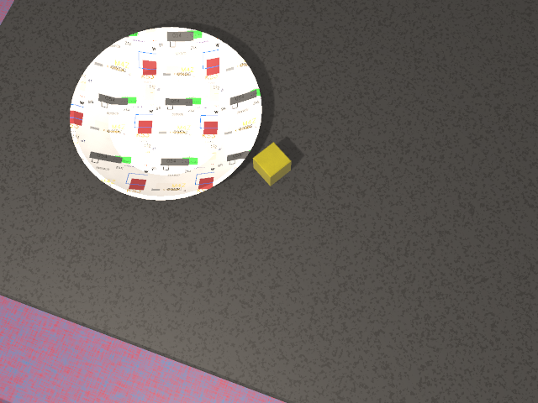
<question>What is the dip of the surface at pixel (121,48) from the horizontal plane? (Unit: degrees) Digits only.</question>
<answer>36</answer>
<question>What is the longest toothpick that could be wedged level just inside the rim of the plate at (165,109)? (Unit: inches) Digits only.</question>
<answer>8</answer>
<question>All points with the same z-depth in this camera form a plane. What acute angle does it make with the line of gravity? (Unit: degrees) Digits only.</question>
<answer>71</answer>
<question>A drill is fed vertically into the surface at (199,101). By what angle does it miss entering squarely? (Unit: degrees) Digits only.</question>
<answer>0</answer>
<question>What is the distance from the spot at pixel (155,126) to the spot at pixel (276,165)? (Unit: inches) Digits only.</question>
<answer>6</answer>
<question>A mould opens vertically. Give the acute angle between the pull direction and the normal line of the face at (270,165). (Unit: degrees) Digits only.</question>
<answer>0</answer>
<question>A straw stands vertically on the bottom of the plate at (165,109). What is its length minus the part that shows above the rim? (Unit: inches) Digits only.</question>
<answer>1</answer>
